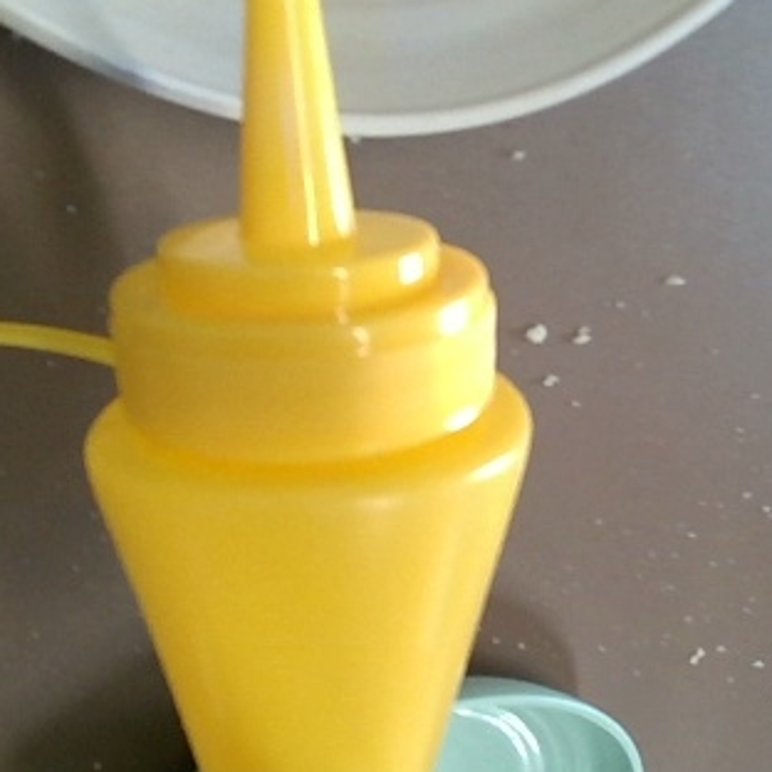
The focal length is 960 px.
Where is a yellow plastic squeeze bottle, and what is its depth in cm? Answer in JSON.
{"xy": [310, 446], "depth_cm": 8.3}
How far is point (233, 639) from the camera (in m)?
0.087
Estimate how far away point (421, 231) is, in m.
0.092
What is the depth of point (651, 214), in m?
0.215
